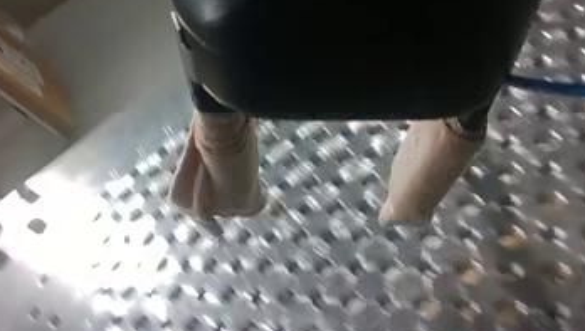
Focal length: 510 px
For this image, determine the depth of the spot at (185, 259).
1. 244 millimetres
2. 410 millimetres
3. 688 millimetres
1. 244 millimetres
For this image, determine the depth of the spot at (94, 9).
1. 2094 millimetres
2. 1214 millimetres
1. 2094 millimetres
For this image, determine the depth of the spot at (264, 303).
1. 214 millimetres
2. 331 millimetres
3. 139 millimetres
1. 214 millimetres
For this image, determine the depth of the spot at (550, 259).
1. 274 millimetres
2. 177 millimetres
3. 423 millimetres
2. 177 millimetres
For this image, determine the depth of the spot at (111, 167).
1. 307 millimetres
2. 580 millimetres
1. 307 millimetres
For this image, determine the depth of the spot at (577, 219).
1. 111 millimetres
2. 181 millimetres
2. 181 millimetres
